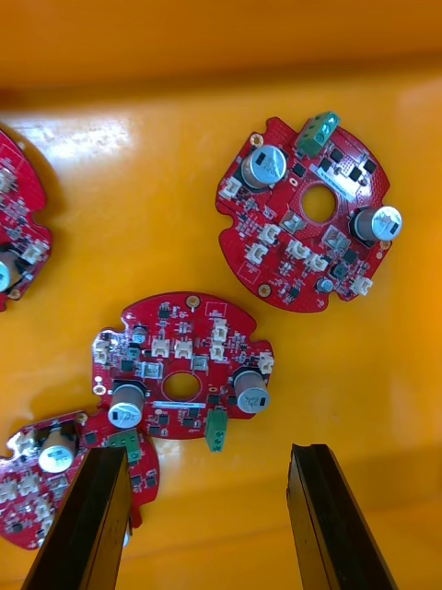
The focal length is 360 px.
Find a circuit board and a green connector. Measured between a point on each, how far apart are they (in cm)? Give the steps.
Circuit board: pixel (271, 241), depth ≈ 16.4 cm
Green connector: pixel (318, 132), depth ≈ 15.6 cm
Difference in the image plane ≈ 5.0 cm
Depth difference = 16.4 - 15.6 = 0.8 cm
Straight-line distance = √(difference in the image plane² + depth difference²) = √(5.0² + 0.8²) = 5.1 cm
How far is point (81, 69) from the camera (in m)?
0.14
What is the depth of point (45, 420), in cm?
18.2
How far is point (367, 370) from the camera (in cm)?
20.9
